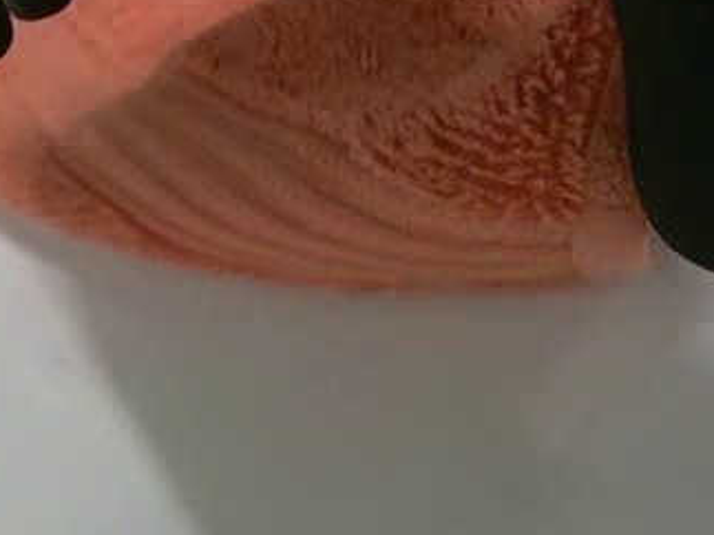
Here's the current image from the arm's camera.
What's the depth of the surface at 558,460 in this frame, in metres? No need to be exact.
Approx. 0.13 m.

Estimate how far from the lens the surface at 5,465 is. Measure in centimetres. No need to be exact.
Approx. 17 cm.

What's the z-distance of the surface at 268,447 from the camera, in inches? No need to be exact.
Approx. 6 in.

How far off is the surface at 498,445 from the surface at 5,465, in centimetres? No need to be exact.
Approx. 10 cm.

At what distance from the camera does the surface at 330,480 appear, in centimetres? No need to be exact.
Approx. 14 cm.

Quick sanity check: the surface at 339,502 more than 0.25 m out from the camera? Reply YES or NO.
NO.

